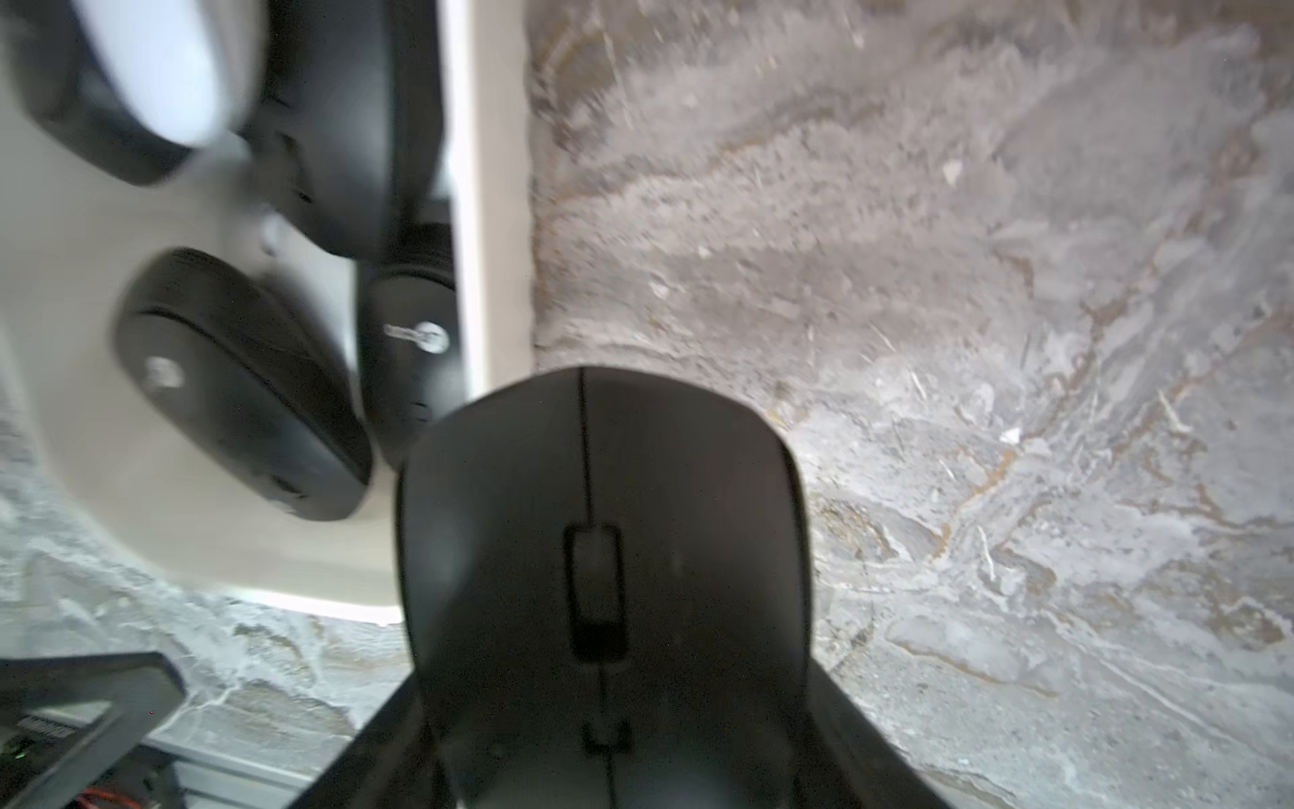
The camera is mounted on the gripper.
Q1. How wide does the hand have to open to take the black mouse at (218, 358)?
A1. 48 mm

Q2. What's the as-the-crow-flies distance from the black mouse at (218, 358) to the white mouse at (182, 52)?
A2. 77 mm

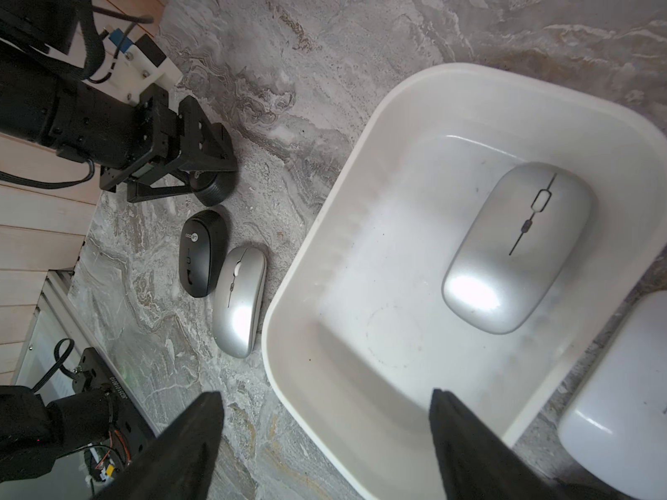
Q3. What's the as-the-crow-flies distance from the silver mouse at (526, 230) to the black mouse at (204, 235)?
A3. 298 mm

